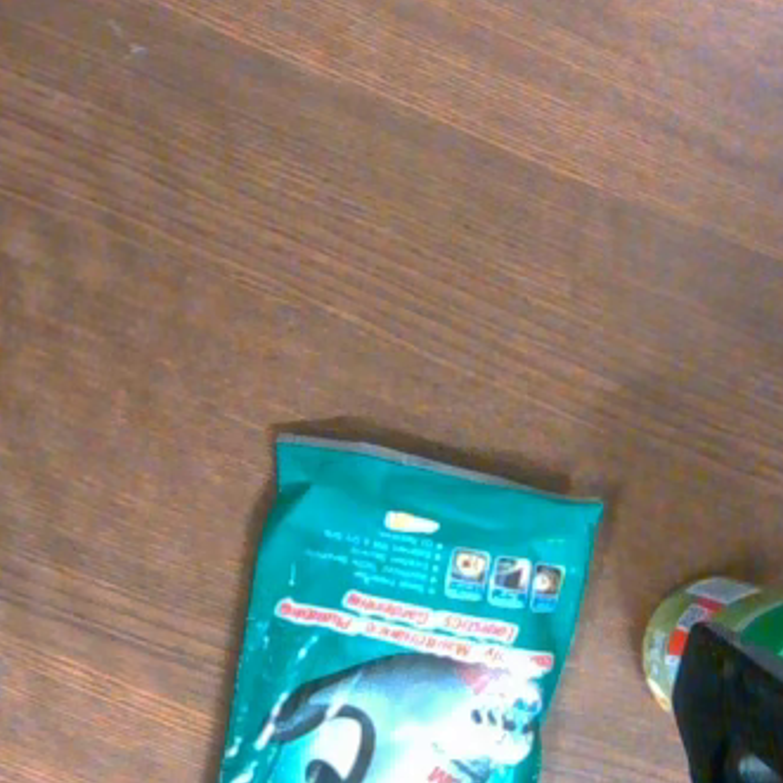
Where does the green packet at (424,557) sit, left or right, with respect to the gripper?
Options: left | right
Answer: right
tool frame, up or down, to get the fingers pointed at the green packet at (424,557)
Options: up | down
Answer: down
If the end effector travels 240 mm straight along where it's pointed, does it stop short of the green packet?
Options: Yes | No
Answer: No
